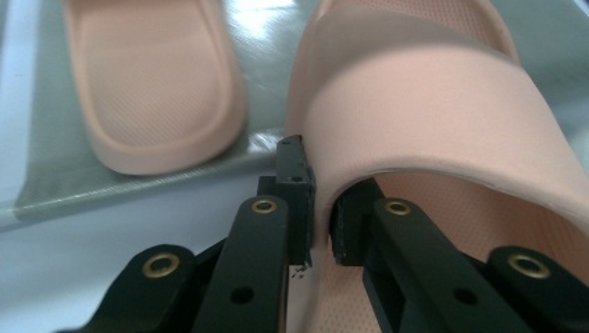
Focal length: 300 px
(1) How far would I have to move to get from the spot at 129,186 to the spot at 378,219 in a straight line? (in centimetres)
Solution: about 13.9 centimetres
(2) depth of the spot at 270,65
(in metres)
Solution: about 0.208 metres
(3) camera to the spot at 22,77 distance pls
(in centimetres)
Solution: about 18.9 centimetres
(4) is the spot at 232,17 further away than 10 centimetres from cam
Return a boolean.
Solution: true
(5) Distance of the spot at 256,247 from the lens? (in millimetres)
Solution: about 64 millimetres
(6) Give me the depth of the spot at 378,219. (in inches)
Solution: about 2.9 inches
